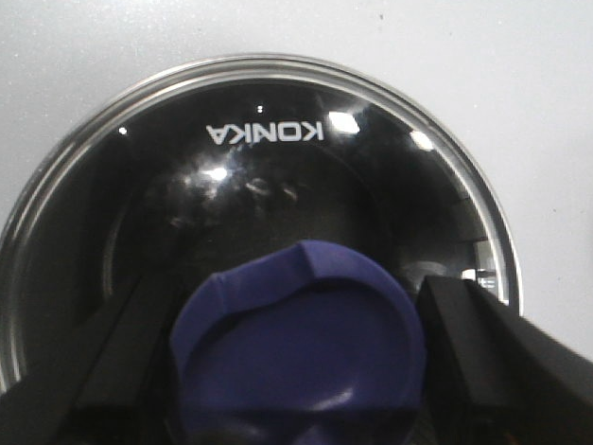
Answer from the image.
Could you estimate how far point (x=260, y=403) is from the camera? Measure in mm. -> 98 millimeters.
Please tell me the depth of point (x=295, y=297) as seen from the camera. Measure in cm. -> 10 centimeters.
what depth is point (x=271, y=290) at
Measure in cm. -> 10 centimeters.
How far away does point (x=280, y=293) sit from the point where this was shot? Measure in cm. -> 10 centimeters.
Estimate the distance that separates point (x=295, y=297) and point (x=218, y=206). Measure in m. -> 0.05 meters.
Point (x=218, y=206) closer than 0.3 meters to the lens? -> Yes.
